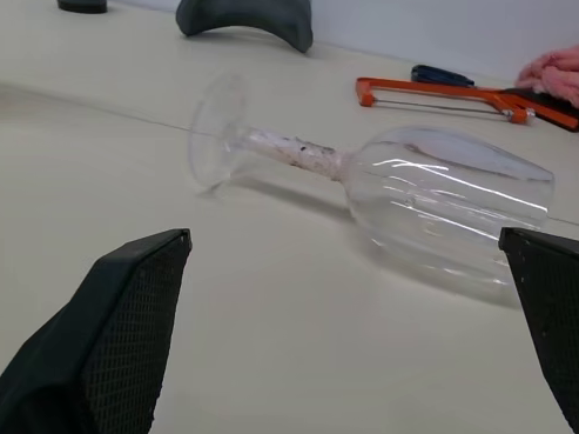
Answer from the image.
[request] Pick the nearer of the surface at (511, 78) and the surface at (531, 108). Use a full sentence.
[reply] Of the surface at (511, 78) and the surface at (531, 108), the one in front from the camera's view is the surface at (531, 108).
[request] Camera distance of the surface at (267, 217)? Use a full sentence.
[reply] Looking through the camera, the surface at (267, 217) is about 10.2 inches away.
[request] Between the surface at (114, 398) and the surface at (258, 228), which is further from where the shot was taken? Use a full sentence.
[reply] Between the surface at (258, 228) and the surface at (114, 398), the one lying at greater depth is the surface at (258, 228).
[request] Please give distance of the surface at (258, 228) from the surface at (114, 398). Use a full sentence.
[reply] The surface at (258, 228) and the surface at (114, 398) are 7.3 inches apart.
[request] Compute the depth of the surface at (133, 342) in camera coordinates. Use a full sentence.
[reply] By my estimate, the surface at (133, 342) is 2.8 inches from the camera.
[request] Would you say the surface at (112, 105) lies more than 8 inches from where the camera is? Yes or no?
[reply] Yes.
